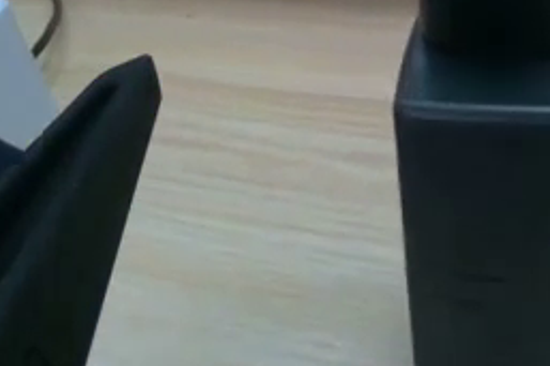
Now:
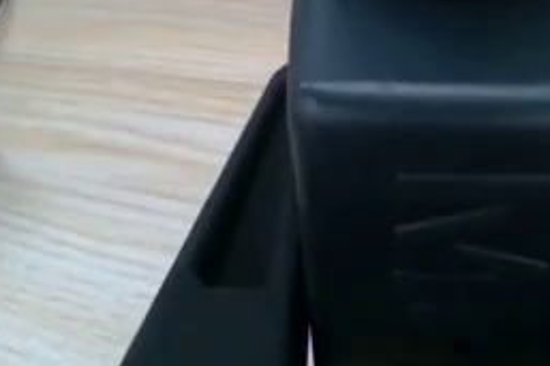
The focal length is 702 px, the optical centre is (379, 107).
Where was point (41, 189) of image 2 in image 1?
hidden
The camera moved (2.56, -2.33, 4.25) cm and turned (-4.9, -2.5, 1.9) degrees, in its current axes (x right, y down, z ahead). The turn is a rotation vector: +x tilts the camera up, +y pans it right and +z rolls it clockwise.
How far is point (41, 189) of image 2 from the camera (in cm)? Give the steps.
Same point in image 1: hidden, so can't triangulate
Estimated depth ≈ 24.2 cm
